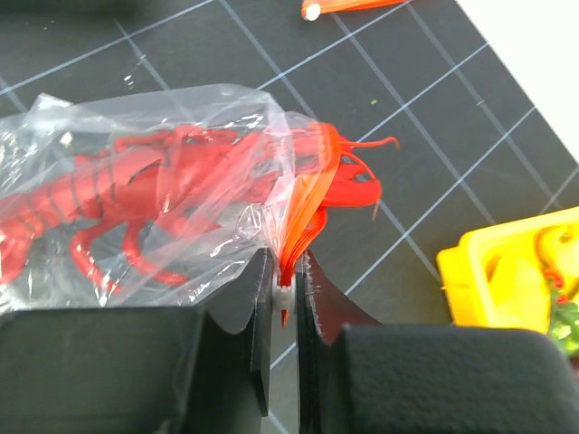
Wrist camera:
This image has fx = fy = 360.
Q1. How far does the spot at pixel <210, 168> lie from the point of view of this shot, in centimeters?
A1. Around 23.0 cm.

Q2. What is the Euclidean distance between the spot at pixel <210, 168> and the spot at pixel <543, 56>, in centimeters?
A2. It's about 48.5 cm.

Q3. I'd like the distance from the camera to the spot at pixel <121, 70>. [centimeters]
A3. The spot at pixel <121, 70> sits about 31.6 cm away.

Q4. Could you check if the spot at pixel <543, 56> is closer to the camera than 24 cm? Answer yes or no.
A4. no

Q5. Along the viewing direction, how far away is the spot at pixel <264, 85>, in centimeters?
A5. I'd estimate 35.8 cm.

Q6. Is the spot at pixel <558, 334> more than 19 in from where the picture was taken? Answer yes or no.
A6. no

